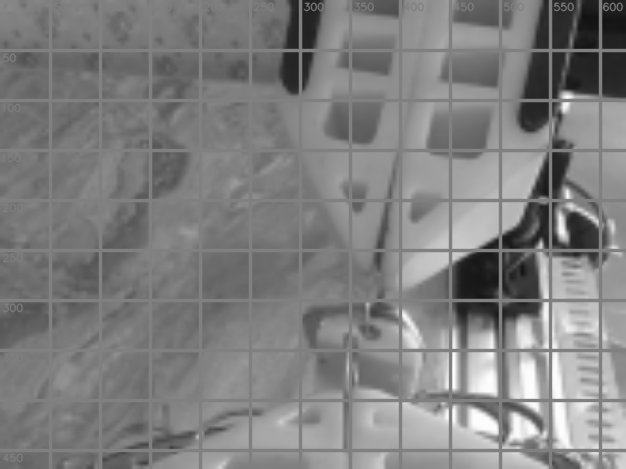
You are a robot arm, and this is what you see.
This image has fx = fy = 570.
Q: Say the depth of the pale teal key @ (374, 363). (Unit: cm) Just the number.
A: 11.0
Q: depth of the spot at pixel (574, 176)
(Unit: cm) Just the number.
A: 58.6
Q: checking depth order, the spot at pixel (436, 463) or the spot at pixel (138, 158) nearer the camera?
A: spot at pixel (436, 463)
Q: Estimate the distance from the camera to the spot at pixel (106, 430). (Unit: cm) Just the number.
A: 41.6
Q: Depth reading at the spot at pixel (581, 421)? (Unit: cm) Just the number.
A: 40.0
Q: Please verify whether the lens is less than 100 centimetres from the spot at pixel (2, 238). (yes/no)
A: Yes
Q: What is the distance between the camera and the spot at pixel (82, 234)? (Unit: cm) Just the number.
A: 56.1
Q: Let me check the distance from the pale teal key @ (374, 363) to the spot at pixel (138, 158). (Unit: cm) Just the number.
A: 58.2
